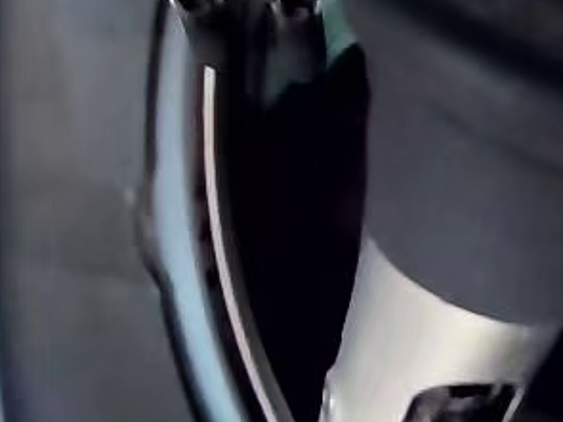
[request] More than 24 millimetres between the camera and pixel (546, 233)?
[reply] yes
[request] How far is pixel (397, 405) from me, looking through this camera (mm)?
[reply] 76
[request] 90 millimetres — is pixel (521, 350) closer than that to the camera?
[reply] yes
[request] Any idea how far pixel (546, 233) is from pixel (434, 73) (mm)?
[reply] 20
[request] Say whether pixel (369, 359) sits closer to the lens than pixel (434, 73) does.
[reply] no
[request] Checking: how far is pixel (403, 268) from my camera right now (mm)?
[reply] 63
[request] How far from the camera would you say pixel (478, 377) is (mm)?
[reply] 67
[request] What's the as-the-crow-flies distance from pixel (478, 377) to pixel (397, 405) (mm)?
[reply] 13
